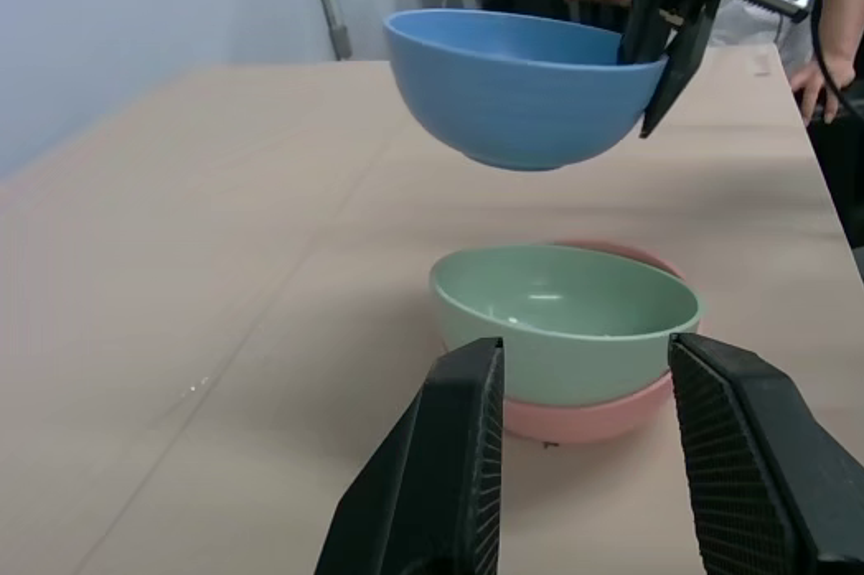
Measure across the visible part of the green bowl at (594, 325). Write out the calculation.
Real span ≈ 10.4 cm
Opposite edges: (441, 325), (696, 325)
Span in pixels = 696 - 441 = 255 px
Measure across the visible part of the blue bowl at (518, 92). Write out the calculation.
Real span ≈ 11.6 cm
Opposite edges: (394, 75), (642, 110)
Span in pixels = √((642 - 394)² + (110 - 75)²) = 250 px
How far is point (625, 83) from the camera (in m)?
0.287
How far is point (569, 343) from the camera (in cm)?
25.1
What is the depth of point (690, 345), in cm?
9.2
